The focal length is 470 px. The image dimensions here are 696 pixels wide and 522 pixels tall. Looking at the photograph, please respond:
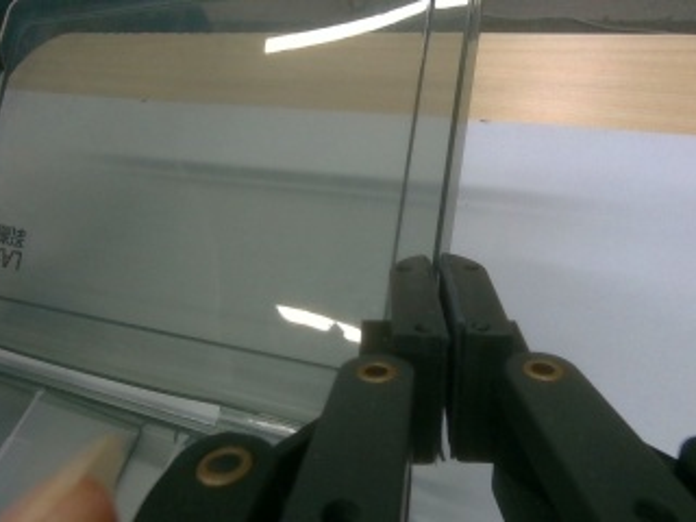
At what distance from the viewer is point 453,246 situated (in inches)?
6.73

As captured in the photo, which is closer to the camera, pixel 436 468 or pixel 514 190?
pixel 436 468

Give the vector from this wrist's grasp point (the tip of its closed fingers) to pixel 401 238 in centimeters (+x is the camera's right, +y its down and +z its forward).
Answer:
(0.1, -1.5, 6.7)

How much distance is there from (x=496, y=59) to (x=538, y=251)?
0.459 feet

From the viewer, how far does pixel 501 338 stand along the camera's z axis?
74 millimetres

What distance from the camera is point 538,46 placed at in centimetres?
24.7

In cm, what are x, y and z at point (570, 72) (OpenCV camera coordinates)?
(11.3, -9.6, 22.9)

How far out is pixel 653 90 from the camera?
20.9 centimetres

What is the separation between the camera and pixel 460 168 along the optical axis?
18.9 centimetres

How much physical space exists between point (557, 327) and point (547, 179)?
6.2cm

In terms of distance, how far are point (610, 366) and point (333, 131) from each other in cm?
15.0

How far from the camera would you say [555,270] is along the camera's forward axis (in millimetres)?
155

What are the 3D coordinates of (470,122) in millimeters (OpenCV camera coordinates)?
(54, -60, 202)

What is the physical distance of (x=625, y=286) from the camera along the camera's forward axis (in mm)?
145

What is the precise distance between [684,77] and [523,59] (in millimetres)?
77

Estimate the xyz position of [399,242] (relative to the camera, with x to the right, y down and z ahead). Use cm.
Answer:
(2.0, -0.7, 17.8)

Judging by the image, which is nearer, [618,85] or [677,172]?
[677,172]

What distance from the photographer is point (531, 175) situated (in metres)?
0.179

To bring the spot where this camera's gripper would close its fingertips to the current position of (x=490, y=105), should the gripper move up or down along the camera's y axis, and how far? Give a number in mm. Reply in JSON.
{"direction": "up", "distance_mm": 85}

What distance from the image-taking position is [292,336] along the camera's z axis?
0.170 metres

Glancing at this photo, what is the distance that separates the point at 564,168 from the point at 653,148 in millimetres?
34

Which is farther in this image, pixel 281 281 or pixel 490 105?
pixel 490 105

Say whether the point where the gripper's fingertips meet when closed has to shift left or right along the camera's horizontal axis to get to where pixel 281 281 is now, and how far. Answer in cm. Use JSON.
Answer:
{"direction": "left", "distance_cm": 4.4}

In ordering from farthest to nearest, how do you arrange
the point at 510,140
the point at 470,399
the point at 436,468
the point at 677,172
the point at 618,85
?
the point at 618,85, the point at 510,140, the point at 677,172, the point at 436,468, the point at 470,399

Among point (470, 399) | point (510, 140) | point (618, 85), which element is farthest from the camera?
point (618, 85)

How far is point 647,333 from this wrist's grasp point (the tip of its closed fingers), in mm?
77

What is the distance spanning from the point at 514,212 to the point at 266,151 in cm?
11.8
